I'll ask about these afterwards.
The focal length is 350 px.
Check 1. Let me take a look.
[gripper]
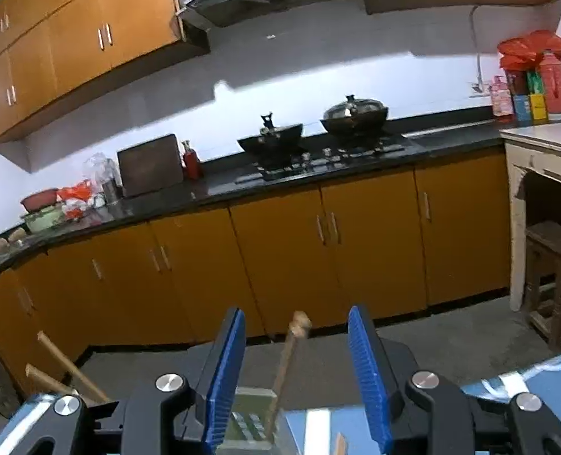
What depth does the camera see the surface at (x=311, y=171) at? about 4.6 feet
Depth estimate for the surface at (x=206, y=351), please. about 0.3 feet
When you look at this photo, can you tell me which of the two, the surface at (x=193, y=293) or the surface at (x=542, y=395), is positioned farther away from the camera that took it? the surface at (x=193, y=293)
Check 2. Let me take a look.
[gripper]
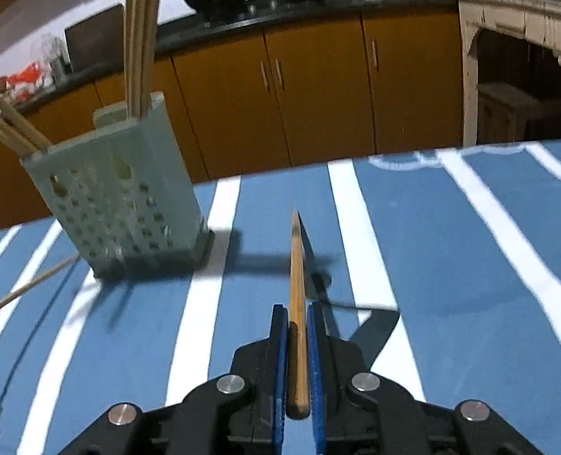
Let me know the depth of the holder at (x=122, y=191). about 0.8 feet
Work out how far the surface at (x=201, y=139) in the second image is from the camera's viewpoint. about 4.9 feet
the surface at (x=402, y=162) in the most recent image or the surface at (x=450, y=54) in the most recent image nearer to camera the surface at (x=402, y=162) in the most recent image
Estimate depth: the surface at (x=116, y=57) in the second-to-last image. about 4.9 feet
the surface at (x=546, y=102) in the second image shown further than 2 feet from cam yep
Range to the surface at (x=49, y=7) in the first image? about 4.7 feet
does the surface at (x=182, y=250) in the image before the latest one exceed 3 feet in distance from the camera yep
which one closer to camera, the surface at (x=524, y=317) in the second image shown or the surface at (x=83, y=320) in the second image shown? the surface at (x=524, y=317) in the second image shown
